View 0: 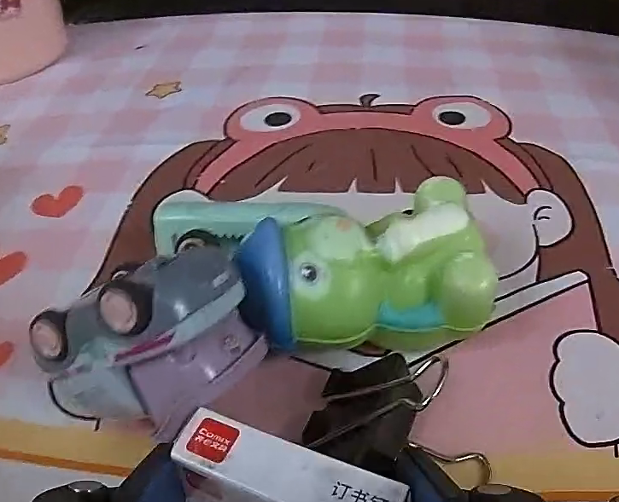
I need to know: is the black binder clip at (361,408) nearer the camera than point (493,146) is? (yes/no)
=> Yes
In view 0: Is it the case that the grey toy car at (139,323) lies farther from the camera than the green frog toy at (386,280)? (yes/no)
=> No
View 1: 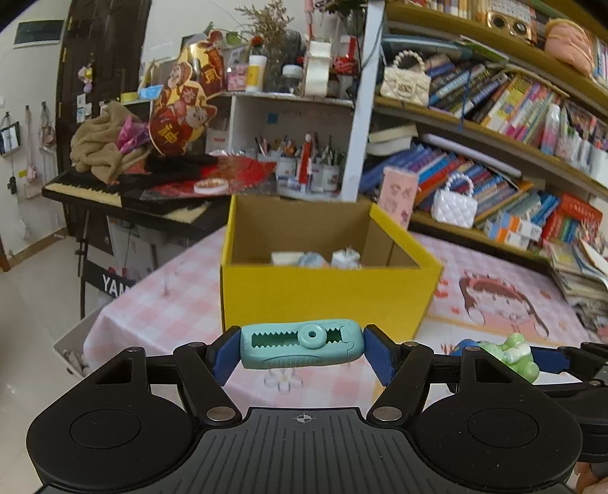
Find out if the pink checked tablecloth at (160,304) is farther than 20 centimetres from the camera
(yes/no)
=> Yes
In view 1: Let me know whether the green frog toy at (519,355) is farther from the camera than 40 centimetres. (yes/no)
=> No
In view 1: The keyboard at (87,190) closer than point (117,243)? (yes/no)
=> Yes
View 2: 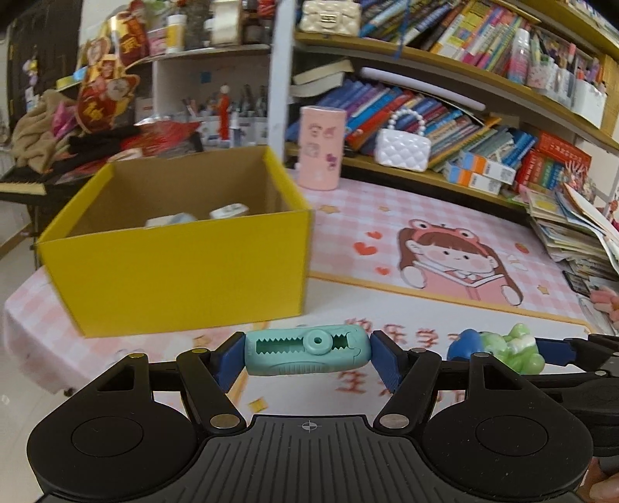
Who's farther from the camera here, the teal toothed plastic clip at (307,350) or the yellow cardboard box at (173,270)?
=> The yellow cardboard box
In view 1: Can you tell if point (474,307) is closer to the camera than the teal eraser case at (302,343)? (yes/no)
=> No
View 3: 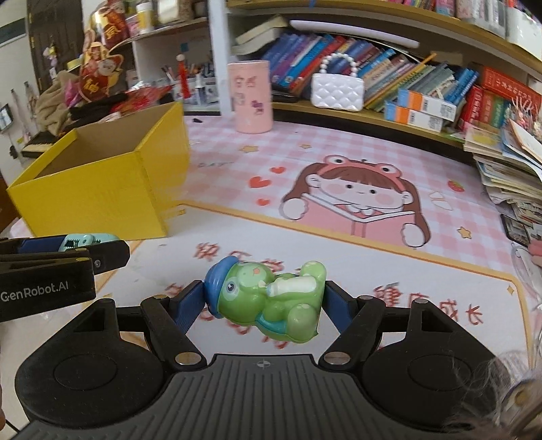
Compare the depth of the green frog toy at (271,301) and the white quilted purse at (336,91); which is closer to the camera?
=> The green frog toy
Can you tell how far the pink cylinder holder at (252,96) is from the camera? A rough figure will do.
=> 47 centimetres
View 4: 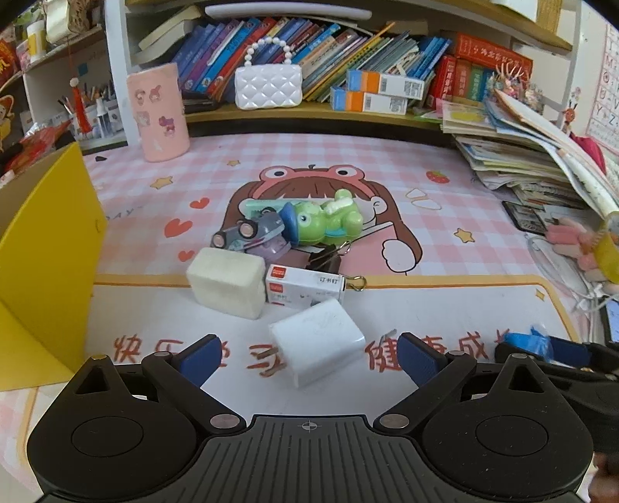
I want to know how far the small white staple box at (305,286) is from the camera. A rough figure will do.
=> 20 centimetres
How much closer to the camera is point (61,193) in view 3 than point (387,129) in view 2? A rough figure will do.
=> 36 centimetres
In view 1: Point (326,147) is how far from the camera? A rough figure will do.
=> 89 centimetres
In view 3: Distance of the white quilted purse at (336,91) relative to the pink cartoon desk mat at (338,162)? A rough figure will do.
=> 22 centimetres
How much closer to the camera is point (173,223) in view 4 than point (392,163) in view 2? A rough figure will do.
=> 31 centimetres
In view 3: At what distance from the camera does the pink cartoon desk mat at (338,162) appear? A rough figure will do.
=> 42 centimetres
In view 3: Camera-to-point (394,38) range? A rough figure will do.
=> 40 centimetres
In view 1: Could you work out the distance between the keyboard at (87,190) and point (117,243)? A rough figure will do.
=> 56 centimetres
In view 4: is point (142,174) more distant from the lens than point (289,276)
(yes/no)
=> Yes
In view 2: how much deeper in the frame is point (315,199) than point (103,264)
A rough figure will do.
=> 33 centimetres
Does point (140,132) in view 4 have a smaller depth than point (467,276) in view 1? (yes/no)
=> Yes
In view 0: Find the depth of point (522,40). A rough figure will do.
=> 38 centimetres
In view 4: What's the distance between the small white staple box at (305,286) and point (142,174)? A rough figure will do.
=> 35 centimetres
